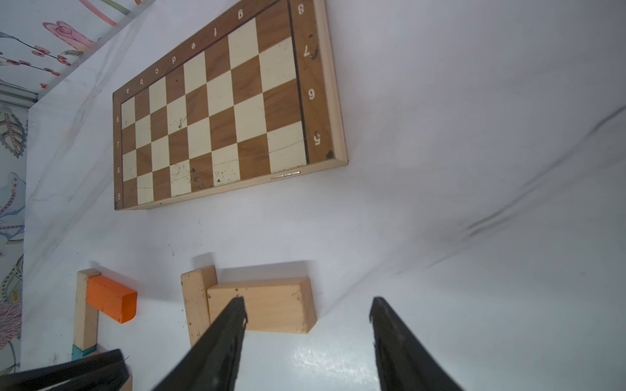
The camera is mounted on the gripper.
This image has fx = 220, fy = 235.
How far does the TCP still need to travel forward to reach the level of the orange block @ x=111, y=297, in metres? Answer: 0.104 m forward.
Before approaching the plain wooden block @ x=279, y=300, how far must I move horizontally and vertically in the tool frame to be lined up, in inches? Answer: Go 0.7 in to the left and 1.6 in down.
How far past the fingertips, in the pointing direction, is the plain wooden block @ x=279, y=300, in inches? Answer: Something like 1.5 in.
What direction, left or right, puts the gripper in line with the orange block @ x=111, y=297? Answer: Going by the photo, left.
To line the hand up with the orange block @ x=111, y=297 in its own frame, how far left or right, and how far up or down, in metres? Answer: To center the orange block @ x=111, y=297 on the tool axis, the gripper moves 0.220 m to the left and 0.126 m down.
